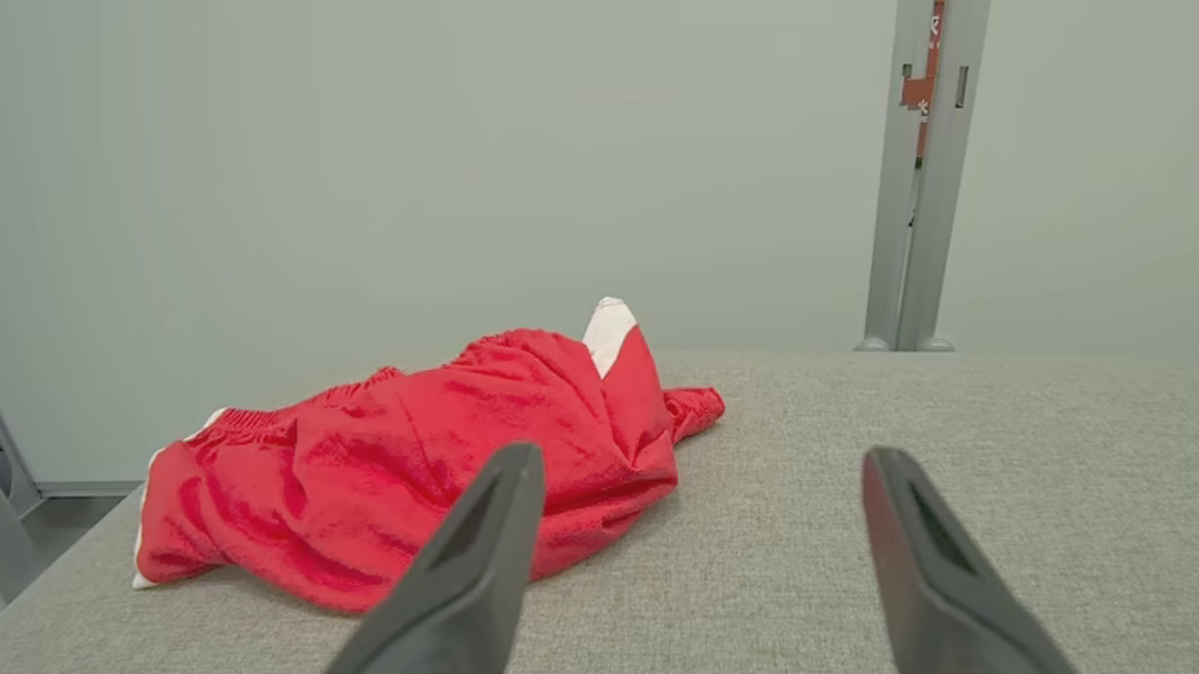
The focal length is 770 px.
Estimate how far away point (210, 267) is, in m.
0.77
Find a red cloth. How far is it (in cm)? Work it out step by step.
Pixel: (307, 491)
Endpoints: (137, 556), (722, 402)
Apparent size = sqrt((722 - 137)**2 + (556 - 402)**2) = 605 px
Physical size ~ 25.5 cm
Depth = focal length * physical size / apparent size = 770 * 25.5 / 605 = 32.5 cm
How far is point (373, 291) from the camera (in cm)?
78.5
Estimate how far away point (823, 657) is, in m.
0.26
